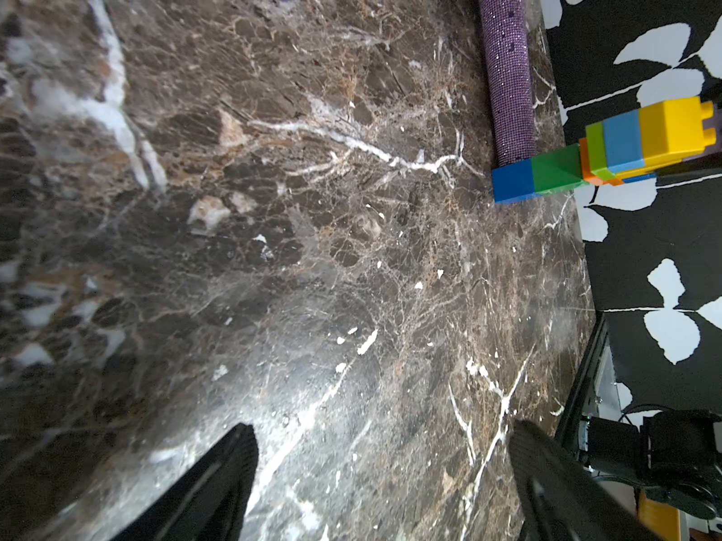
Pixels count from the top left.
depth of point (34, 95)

0.10 m

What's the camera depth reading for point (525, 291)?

0.34 m

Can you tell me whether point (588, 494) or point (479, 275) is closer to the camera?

point (588, 494)

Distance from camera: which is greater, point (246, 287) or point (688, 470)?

point (688, 470)

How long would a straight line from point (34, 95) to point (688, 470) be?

0.56 m

